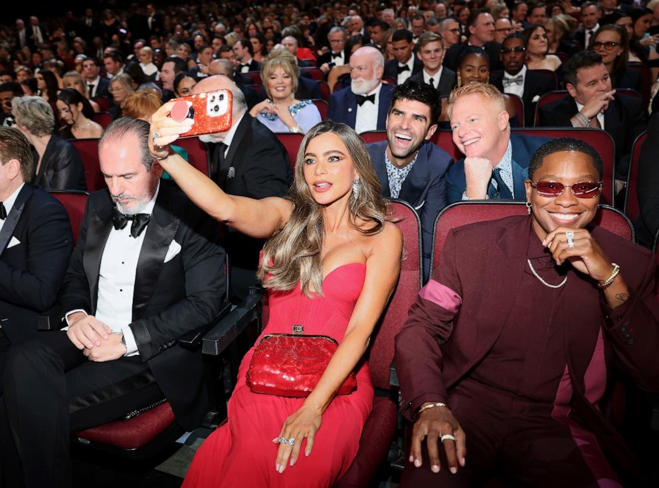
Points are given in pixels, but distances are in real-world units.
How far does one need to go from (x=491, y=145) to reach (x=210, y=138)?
1.54 m

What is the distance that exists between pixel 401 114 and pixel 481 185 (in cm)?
58

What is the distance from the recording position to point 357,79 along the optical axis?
4.08 metres

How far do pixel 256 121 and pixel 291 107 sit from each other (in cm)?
141

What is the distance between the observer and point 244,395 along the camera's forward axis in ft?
5.65

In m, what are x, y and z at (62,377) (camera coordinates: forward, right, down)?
(1.89, -0.89, 0.45)

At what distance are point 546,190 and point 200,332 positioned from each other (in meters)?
1.16

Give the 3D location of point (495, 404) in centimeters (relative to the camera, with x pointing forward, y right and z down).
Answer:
(163, 48, 46)

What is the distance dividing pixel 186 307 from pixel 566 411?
1.27 meters

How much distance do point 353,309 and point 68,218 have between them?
1264mm

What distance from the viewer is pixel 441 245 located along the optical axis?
1.87m

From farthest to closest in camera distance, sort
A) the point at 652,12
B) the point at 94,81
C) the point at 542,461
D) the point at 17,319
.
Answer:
the point at 94,81
the point at 652,12
the point at 17,319
the point at 542,461

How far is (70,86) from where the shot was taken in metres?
5.80

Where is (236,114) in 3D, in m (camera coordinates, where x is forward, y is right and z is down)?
(2.85, -0.47, -0.65)

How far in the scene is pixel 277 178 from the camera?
109 inches

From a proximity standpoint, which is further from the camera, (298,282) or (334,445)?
(298,282)

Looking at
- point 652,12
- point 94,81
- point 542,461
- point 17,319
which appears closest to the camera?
point 542,461

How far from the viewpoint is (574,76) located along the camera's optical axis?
3.38 metres

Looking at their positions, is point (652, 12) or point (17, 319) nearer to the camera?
point (17, 319)

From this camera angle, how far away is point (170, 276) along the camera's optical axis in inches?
81.4

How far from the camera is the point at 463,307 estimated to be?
1685mm

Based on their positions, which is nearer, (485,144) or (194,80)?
(485,144)

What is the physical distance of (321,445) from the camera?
61.1 inches
